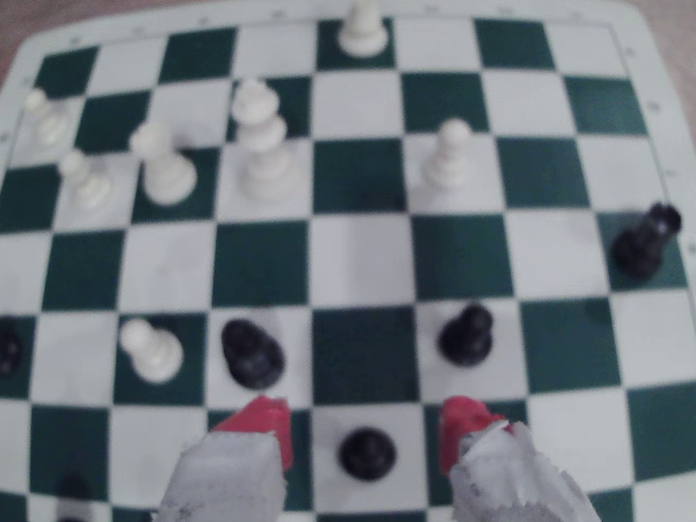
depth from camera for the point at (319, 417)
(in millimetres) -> 216 millimetres.
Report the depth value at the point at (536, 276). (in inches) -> 9.2 inches.
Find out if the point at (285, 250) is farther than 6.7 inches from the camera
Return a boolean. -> True
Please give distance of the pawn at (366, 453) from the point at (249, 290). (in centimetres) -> 7.8 centimetres.
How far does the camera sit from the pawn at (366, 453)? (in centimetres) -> 18.6 centimetres.
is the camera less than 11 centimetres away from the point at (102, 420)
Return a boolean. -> False
